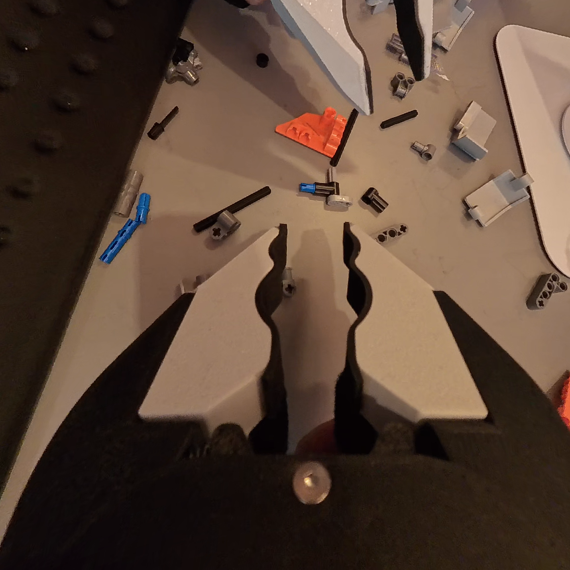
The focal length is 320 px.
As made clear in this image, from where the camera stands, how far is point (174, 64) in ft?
0.60

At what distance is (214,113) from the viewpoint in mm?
187

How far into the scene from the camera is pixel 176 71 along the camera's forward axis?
6.97 inches

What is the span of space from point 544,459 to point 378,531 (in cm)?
3.4

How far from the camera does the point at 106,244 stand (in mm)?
166

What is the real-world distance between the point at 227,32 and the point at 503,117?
212mm

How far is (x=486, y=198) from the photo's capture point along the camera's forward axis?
208mm

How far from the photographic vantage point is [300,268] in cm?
18.1

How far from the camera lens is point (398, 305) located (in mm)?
87

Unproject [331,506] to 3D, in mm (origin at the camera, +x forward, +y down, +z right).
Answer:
(50, 32, 7)

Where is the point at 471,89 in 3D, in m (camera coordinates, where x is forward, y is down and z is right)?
(0.226, -0.155, 0.147)

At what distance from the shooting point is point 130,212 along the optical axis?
16.9cm

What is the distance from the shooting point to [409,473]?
0.170ft

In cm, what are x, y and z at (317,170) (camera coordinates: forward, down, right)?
(19.2, -7.2, 2.1)
